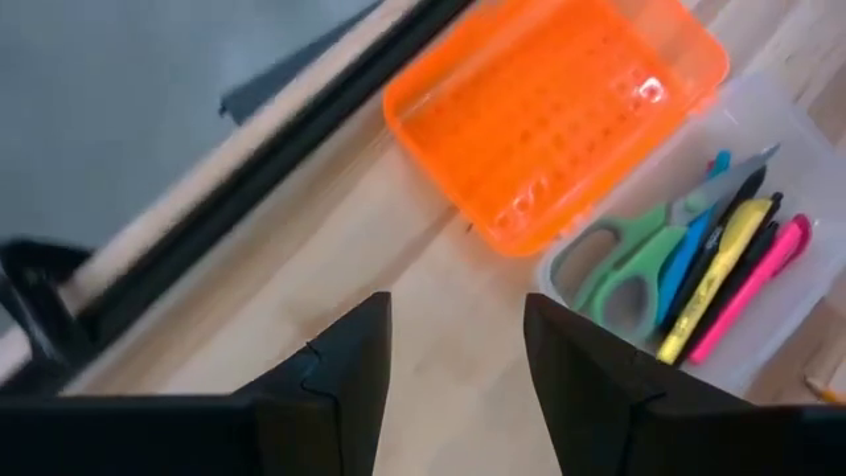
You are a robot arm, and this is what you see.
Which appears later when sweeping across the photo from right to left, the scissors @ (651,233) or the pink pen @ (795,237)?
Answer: the scissors
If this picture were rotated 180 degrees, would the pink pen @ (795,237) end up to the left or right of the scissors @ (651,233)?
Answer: left
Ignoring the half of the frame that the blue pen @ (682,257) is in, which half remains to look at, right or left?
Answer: left
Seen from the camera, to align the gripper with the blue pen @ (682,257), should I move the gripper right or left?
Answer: right
